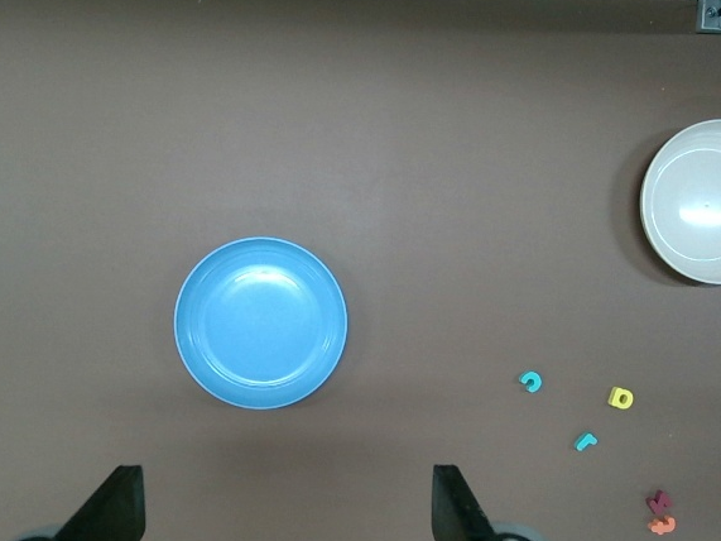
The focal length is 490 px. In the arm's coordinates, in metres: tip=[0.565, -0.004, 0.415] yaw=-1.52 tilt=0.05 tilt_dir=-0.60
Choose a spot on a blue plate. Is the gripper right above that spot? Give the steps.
Blue plate: at (262, 315)
Spot straight below the gripper: (301, 326)
Offset right in the image ~ -0.047 m
Offset up in the image ~ 0.014 m
Image right, in the arm's axes = (cos(yaw), sin(yaw)) = (cos(-1.52), sin(-1.52)) = (0.051, -0.999)
Image up, in the arm's axes = (-sin(yaw), cos(yaw)) = (0.999, 0.051)
Move = offset right * image right + offset up * image up = -0.047 * (0.051, -0.999) + 0.014 * (0.999, 0.051) = (0.012, 0.048) m
New position = tip + move = (0.565, -0.004) + (0.012, 0.048) = (0.577, 0.044) m
Length of the move = sqrt(0.012**2 + 0.048**2) = 0.049 m
Lined up (within 0.02 m)? 0.049 >= 0.02, so no
